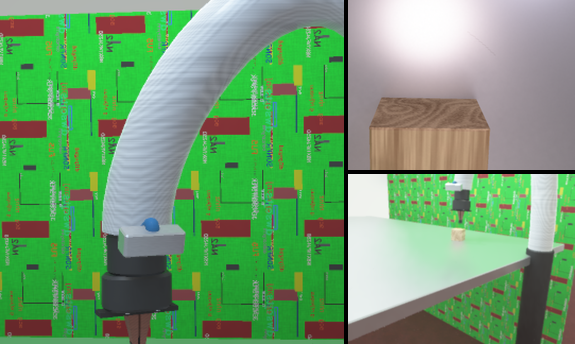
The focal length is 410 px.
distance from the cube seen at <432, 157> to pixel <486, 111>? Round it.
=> 6 cm.
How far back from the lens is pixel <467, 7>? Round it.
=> 20 cm.
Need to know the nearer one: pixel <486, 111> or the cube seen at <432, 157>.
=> The cube seen at <432, 157>.
